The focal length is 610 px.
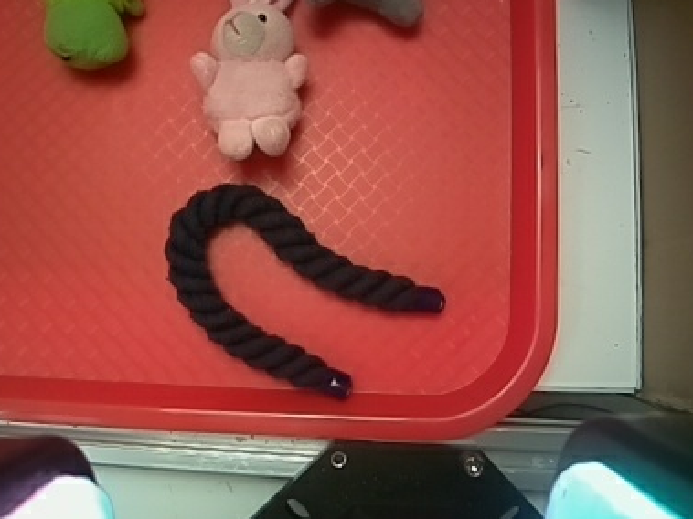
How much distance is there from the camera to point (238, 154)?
0.253 metres

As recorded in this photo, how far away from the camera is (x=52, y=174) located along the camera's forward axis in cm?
28.2

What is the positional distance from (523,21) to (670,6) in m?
0.063

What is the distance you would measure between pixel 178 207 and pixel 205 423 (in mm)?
100

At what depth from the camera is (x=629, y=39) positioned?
0.297m

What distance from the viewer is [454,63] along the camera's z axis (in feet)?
0.951

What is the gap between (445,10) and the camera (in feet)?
0.959

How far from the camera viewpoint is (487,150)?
11.29 inches

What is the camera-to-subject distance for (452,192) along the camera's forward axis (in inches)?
11.20

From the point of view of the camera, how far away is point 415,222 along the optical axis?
0.929 ft

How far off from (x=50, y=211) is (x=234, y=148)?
10.2cm

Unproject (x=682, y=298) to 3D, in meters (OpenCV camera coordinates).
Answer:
(0.141, 0.016, 0.255)

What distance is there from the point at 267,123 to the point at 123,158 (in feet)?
0.261

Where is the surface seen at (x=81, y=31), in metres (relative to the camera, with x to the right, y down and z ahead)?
(-0.118, -0.102, 0.259)

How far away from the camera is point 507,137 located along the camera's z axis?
288 mm

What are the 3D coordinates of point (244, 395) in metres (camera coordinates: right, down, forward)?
(-0.046, 0.062, 0.272)

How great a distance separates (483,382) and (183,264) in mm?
145

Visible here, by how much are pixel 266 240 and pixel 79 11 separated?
13.2cm
